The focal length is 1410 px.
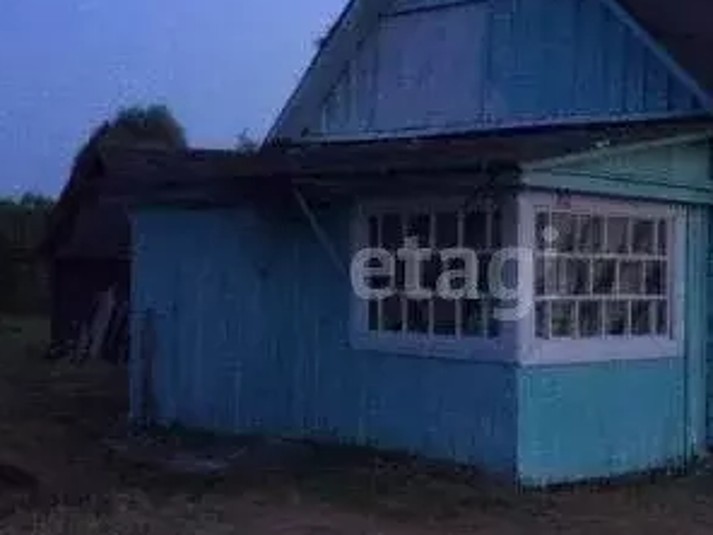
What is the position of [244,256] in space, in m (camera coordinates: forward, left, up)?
(13.36, 1.04, 0.10)

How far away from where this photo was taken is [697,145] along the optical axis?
12.0m

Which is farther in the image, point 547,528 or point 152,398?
point 152,398

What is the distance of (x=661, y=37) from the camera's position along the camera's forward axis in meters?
12.3

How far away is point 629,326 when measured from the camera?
1154cm

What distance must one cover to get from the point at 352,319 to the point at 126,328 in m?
12.7

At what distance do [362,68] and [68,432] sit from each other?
198 inches

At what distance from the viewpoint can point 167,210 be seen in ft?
46.8

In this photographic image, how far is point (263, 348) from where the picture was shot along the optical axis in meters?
13.2

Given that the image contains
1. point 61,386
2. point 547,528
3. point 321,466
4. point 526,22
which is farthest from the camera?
point 61,386

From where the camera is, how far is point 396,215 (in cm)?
1165

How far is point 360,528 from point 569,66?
18.9 feet

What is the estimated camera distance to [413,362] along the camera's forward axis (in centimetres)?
1155

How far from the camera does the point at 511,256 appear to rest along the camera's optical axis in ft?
34.2

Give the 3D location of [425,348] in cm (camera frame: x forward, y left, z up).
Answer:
(1139, -56, -65)

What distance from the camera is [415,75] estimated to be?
15025 millimetres

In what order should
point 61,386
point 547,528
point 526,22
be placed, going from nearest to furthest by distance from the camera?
point 547,528 → point 526,22 → point 61,386

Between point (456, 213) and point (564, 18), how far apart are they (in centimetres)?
324

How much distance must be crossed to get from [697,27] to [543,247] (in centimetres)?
359

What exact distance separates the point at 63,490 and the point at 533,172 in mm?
4127

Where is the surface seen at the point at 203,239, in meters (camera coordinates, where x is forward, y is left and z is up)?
(13.83, 1.47, 0.27)

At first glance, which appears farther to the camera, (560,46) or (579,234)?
(560,46)

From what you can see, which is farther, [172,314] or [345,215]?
[172,314]
